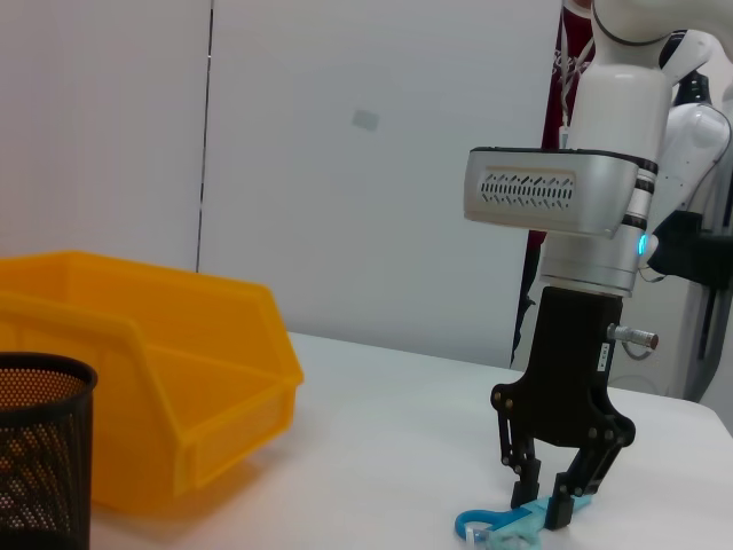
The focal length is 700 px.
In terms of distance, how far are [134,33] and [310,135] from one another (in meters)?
0.219

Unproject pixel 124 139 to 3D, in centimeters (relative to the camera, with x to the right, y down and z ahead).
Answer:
(-26.3, -15.6, 78.8)

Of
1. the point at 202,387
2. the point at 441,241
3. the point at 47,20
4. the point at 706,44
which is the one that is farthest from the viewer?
the point at 706,44

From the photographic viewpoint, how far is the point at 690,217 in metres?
1.867

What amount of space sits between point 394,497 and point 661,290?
1.993 metres

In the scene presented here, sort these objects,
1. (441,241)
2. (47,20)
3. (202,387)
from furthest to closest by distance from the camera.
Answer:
(441,241)
(47,20)
(202,387)

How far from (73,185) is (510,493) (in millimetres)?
570

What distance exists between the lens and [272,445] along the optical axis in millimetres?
516

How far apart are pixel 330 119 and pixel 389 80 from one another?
82mm

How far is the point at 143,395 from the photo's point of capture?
36.8cm

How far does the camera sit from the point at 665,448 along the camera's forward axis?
58.8 cm

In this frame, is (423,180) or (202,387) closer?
(202,387)

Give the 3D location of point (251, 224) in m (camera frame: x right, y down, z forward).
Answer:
(-0.132, -0.066, 0.856)

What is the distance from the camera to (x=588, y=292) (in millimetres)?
410

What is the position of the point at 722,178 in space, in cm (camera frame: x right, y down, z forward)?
(95.1, -26.1, 184.6)

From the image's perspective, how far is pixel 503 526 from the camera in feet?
1.355

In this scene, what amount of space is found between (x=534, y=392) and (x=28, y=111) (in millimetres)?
591

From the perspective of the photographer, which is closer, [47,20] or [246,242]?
[47,20]

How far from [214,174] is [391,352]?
0.304 meters

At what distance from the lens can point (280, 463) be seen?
48.7cm

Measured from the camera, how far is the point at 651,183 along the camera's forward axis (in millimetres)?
410

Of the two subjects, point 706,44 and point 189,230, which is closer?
point 189,230

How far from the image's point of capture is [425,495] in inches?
18.19
